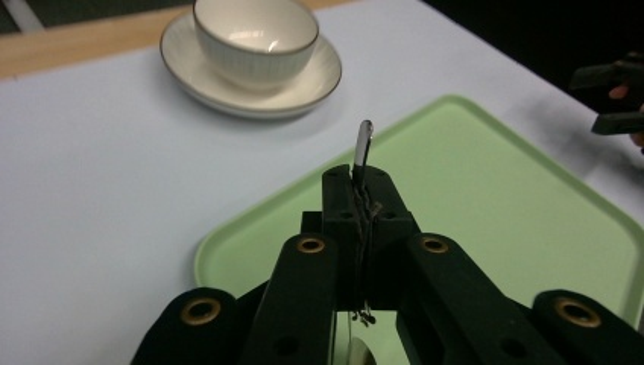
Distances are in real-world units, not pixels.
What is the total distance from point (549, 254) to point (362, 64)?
30.0cm

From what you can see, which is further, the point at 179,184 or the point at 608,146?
the point at 608,146

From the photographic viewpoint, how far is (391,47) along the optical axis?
47.3cm

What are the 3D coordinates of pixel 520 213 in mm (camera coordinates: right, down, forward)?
(200, 31, 331)

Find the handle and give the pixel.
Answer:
(363,149)

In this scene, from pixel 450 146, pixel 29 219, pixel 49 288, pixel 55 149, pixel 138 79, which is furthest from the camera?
pixel 450 146

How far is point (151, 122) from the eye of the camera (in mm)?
291

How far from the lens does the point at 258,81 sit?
29.8 cm

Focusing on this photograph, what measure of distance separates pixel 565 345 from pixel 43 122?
34.8cm

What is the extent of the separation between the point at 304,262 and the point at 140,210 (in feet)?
0.703

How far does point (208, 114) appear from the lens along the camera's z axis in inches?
12.29

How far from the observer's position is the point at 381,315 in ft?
0.760

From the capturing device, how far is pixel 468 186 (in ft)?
1.101

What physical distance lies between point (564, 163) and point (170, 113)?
0.452 metres

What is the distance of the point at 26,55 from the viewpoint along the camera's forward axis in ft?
1.081

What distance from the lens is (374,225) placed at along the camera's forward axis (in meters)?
0.082

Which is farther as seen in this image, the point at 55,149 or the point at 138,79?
the point at 138,79

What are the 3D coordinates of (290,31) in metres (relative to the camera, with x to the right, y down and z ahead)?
(-0.032, -0.154, 0.335)
